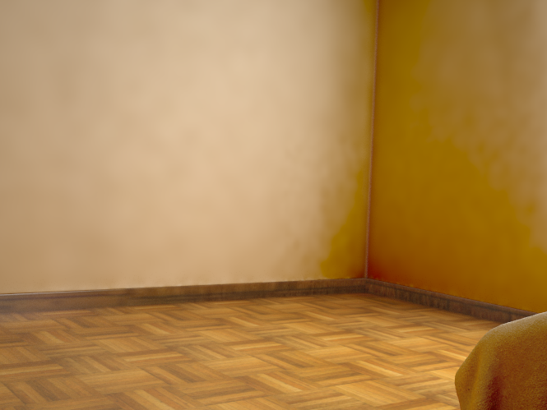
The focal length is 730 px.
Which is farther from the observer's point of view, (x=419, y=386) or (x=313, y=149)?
(x=313, y=149)

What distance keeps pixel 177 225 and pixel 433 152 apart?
5.80 feet

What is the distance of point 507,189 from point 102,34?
101 inches

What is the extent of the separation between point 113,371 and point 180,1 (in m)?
2.38

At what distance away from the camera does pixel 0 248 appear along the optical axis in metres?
3.86

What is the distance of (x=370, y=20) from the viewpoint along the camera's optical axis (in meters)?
5.28

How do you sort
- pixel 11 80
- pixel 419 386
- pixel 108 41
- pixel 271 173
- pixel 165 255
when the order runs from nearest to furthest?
pixel 419 386
pixel 11 80
pixel 108 41
pixel 165 255
pixel 271 173

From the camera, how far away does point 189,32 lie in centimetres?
441

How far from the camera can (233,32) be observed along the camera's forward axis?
4594 millimetres

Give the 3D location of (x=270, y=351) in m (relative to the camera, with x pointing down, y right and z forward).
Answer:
(0.65, -0.01, 3.37)

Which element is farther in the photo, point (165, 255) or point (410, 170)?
point (410, 170)

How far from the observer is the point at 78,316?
3900mm

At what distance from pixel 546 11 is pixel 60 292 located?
3.19 meters

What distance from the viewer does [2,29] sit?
12.4 feet

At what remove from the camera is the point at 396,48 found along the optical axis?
16.9ft

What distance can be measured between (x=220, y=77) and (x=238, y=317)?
149 centimetres

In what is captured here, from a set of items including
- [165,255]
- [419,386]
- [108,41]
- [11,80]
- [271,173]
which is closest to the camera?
[419,386]

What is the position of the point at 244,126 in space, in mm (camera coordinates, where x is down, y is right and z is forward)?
(-511, -187, 4692)

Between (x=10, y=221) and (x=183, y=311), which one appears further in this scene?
(x=183, y=311)

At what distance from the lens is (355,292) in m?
5.28

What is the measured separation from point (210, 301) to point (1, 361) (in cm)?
179

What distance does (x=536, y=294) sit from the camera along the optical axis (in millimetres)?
4222

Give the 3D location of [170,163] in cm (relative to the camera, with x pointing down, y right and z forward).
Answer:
(-25, -62, 440)
